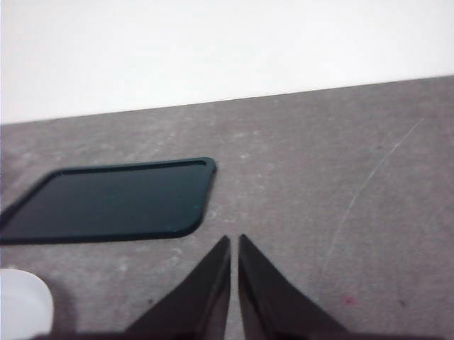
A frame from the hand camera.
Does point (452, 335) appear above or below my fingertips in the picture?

Below.

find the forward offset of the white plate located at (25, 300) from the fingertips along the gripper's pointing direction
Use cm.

Around 11.6 cm.

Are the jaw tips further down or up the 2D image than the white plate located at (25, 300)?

Up.

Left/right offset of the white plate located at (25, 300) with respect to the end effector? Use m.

0.182 m to the left.

